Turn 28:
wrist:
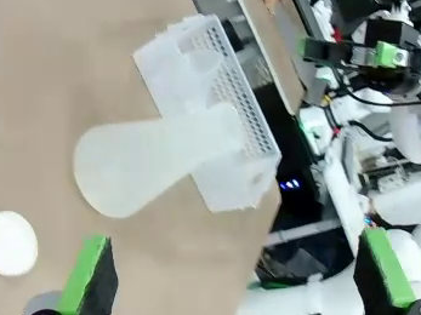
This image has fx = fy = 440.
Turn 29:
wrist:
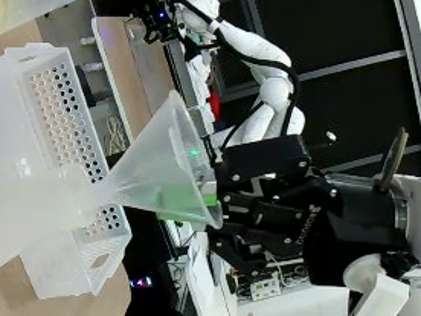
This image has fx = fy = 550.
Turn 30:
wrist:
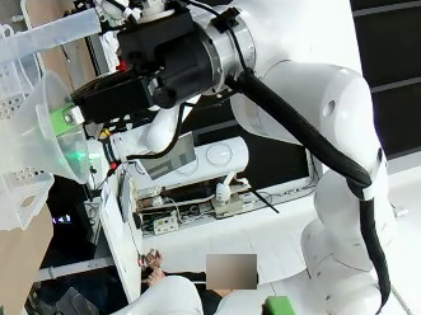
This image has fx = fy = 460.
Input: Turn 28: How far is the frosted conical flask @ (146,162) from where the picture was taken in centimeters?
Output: 41.3
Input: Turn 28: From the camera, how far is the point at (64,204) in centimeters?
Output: 40.4
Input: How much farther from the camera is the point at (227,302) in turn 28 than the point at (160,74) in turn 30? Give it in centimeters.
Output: 19.6
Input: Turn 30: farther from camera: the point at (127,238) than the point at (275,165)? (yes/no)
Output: no
